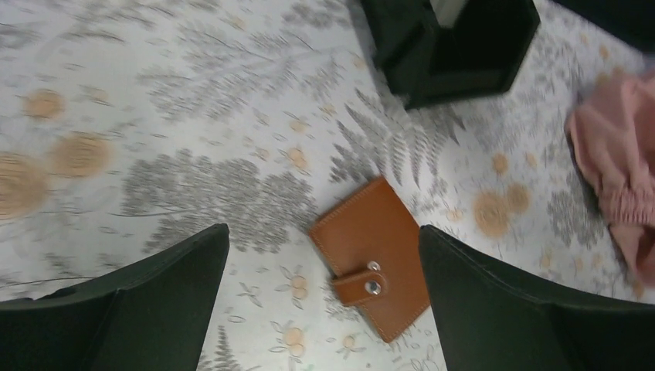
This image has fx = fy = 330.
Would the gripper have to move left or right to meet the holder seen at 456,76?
Right.
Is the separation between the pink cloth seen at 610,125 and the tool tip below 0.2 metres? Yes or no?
No.
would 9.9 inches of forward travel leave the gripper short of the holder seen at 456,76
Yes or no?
No.
